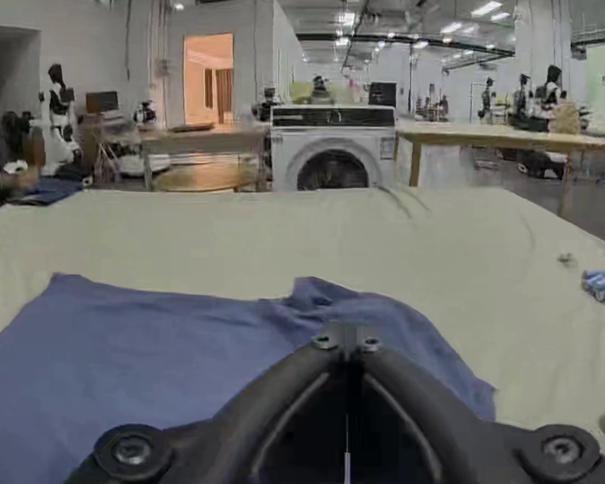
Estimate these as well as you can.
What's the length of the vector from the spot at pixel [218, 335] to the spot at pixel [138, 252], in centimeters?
35.3 centimetres

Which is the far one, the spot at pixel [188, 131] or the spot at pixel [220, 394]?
the spot at pixel [188, 131]

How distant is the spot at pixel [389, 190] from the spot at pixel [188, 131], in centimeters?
122.7 centimetres

